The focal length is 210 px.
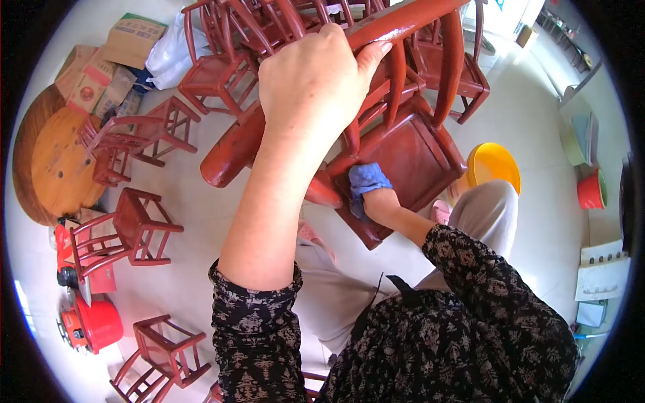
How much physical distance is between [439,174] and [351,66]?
1.587 feet

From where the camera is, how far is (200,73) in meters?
0.85

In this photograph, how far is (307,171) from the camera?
0.14 meters

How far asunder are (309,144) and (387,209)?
13.00 inches

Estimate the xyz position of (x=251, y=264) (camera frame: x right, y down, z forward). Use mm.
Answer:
(-55, 48, 151)

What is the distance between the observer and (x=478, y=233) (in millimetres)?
359

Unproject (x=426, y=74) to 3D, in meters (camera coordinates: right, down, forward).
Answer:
(0.394, -0.481, 0.585)

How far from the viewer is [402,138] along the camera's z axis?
488mm

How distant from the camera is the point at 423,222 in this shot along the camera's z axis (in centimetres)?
37.2

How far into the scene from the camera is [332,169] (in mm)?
503

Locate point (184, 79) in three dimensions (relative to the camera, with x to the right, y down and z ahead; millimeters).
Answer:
(-750, -684, 803)

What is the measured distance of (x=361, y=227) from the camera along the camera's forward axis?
0.54 m

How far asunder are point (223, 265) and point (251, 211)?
0.07m

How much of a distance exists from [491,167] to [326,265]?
65.2 cm

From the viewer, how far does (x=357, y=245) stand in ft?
2.84

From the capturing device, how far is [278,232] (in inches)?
5.92

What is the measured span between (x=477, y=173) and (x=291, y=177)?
699 mm
